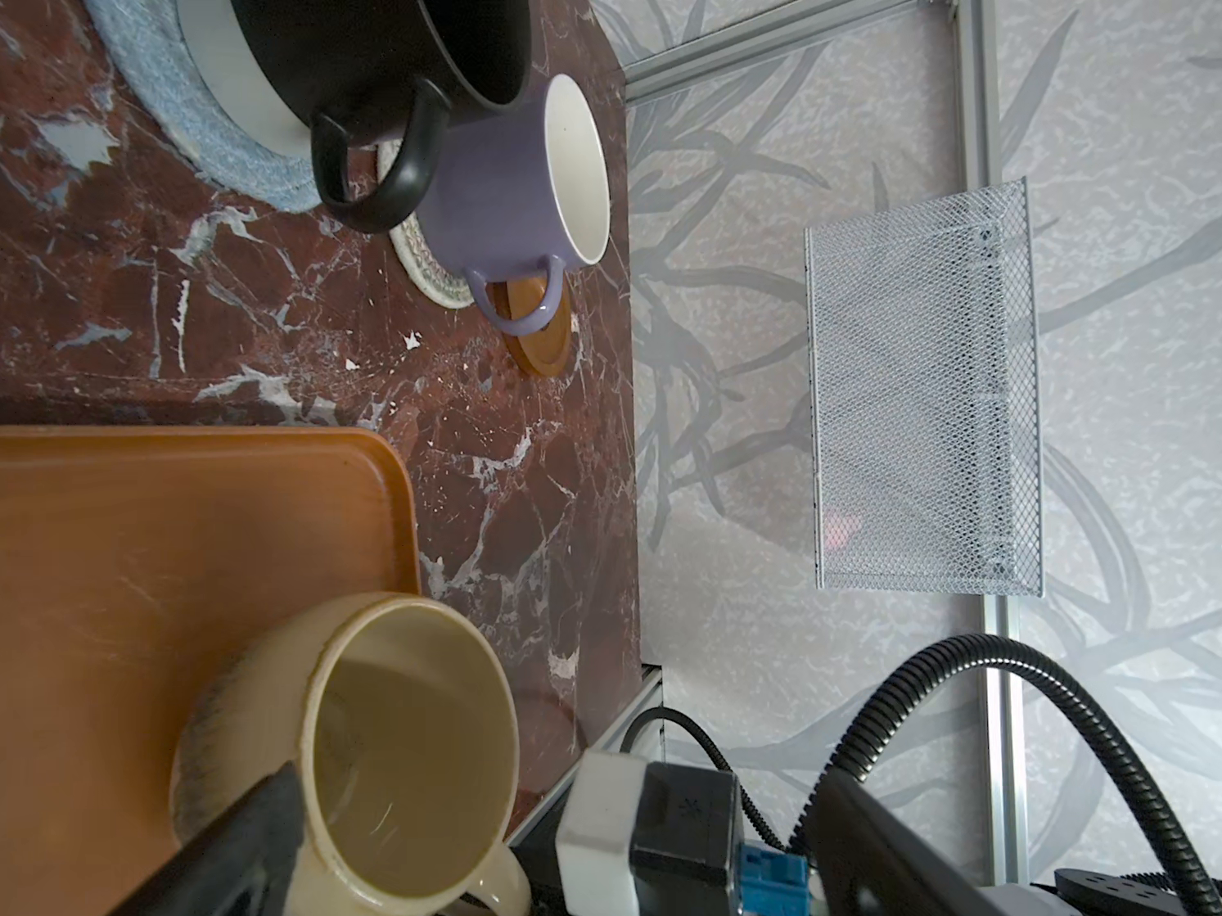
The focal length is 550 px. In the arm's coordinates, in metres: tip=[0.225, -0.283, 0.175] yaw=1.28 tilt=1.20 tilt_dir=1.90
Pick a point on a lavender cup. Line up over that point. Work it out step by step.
Lavender cup: at (516, 206)
Going straight down, the gripper lands at: (51, 702)
Gap right in the image ≈ 0.144 m
Gap up in the image ≈ 0.204 m
Image right, in the arm's axes = (cos(yaw), sin(yaw)) = (cos(1.28), sin(1.28)) = (0.287, 0.958)
Image up, in the arm's axes = (-sin(yaw), cos(yaw)) = (-0.958, 0.287)
Move = gap right × image right + gap up × image up = 0.144 × (0.287, 0.958) + 0.204 × (-0.958, 0.287) = (-0.154, 0.196) m
Target = tip + move = (0.225, -0.283) + (-0.154, 0.196) = (0.071, -0.087) m
Length of the move = √((-0.154)² + 0.196²) = 0.249 m
Lined up to begin with (within 0.02 m)? 0.249 ≥ 0.02, so no
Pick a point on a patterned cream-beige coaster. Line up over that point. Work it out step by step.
Patterned cream-beige coaster: at (439, 284)
Going straight down, the gripper lands at: (51, 702)
Gap right in the image ≈ 0.166 m
Gap up in the image ≈ 0.188 m
Image right, in the arm's axes = (cos(yaw), sin(yaw)) = (cos(1.28), sin(1.28)) = (0.287, 0.958)
Image up, in the arm's axes = (-sin(yaw), cos(yaw)) = (-0.958, 0.287)
Move = gap right × image right + gap up × image up = 0.166 × (0.287, 0.958) + 0.188 × (-0.958, 0.287) = (-0.132, 0.213) m
Target = tip + move = (0.225, -0.283) + (-0.132, 0.213) = (0.093, -0.070) m
Length of the move = √((-0.132)² + 0.213²) = 0.251 m
Lined up to begin with (within 0.02 m)? 0.251 ≥ 0.02, so no
